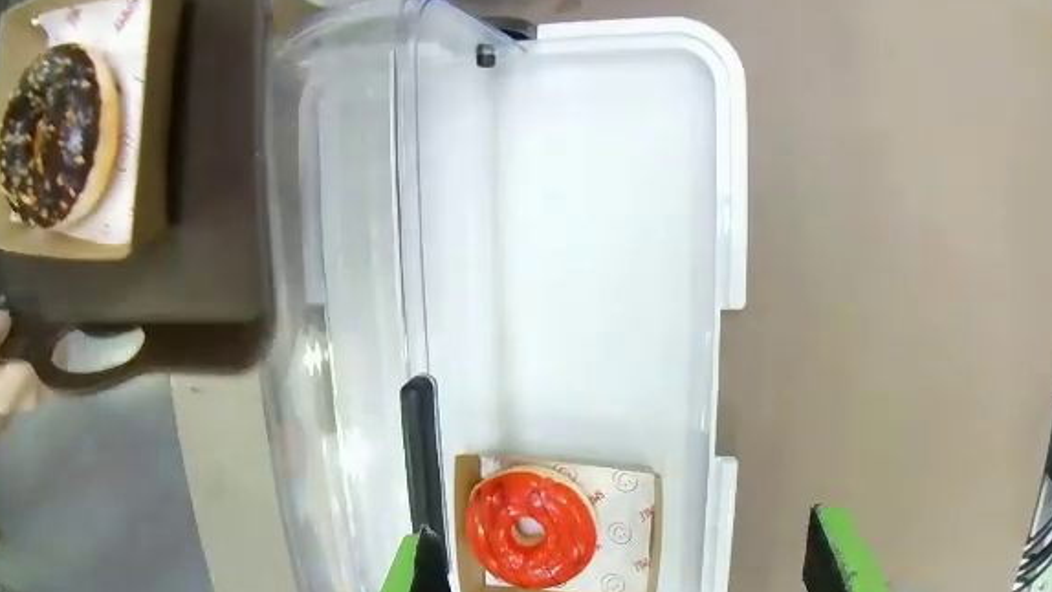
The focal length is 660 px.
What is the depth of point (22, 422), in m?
1.890
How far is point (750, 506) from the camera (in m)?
0.447
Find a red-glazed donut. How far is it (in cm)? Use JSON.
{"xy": [523, 492], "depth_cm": 44.1}
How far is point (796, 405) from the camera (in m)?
0.427
